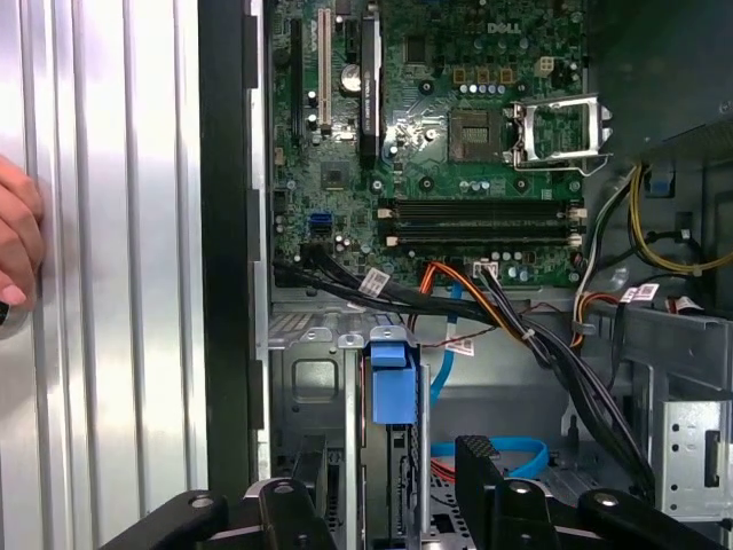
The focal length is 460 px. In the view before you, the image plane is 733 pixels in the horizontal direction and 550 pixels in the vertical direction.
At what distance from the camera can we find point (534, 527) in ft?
0.312

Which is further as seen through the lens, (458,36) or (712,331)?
(458,36)

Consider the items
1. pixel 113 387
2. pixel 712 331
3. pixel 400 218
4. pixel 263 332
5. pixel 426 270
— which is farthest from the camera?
pixel 113 387

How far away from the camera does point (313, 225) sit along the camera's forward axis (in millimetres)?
346

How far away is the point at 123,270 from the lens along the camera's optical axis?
36.7cm

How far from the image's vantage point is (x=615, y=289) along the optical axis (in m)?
0.369

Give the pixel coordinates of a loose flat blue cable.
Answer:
[540, 458]

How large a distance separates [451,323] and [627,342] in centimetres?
11.6

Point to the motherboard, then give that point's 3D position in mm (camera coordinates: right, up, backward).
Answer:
(458, 127), at (74, 118, -352)

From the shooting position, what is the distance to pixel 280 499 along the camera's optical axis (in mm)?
105

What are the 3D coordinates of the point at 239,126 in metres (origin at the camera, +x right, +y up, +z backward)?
(-0.053, 0.066, -0.194)

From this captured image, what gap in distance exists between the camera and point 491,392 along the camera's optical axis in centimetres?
38.0

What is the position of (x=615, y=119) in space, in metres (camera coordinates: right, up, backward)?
(0.182, 0.116, -0.326)

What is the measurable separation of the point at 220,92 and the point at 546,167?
0.861 ft

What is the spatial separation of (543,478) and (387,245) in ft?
0.716

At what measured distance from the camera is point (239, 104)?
19.3 centimetres

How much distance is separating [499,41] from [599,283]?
0.206m

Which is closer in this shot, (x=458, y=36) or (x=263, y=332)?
(x=263, y=332)

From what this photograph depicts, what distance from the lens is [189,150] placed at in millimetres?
365
